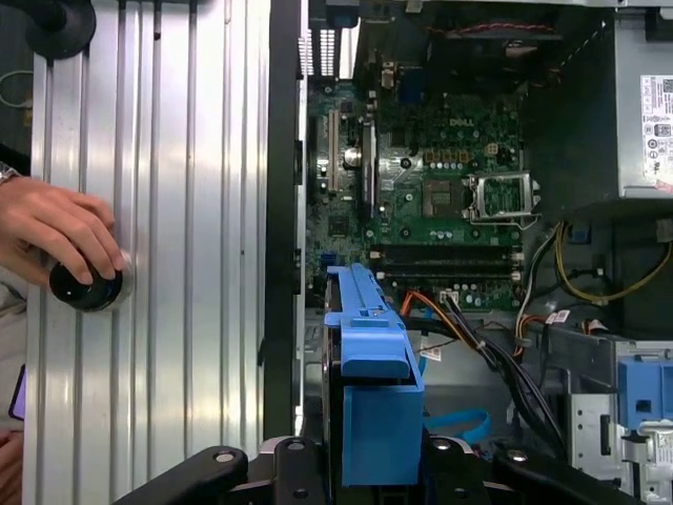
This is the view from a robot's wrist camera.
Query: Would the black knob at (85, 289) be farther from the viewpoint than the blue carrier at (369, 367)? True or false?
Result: true
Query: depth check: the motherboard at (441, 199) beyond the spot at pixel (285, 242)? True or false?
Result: true
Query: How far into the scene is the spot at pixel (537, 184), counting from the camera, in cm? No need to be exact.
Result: Roughly 42cm from the viewpoint.
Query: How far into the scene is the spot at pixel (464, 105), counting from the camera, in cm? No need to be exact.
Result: About 45cm from the camera.
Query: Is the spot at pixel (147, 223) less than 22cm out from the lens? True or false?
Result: false
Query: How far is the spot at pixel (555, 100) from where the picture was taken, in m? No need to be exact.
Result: The depth is 0.39m.
